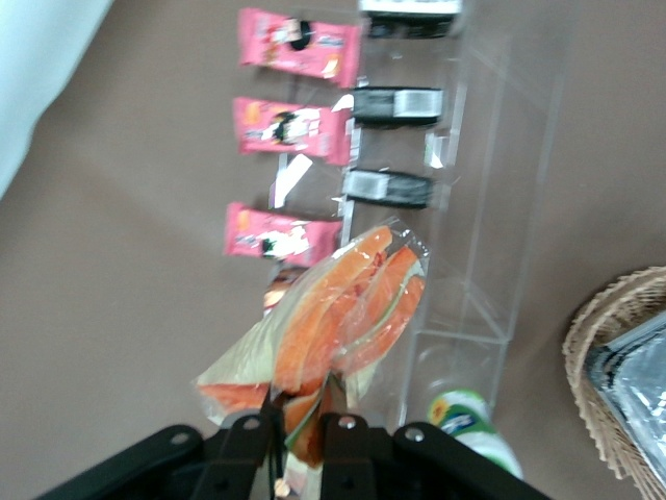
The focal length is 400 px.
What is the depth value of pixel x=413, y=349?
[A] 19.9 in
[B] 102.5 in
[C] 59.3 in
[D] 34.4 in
A
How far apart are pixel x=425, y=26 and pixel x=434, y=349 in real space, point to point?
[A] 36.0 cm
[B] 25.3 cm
A
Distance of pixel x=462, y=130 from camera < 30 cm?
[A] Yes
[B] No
B
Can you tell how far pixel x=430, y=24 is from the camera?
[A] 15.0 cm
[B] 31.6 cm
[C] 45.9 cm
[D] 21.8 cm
B
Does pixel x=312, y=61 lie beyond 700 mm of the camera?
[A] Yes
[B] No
B
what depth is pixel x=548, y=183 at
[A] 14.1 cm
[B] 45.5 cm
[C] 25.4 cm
B
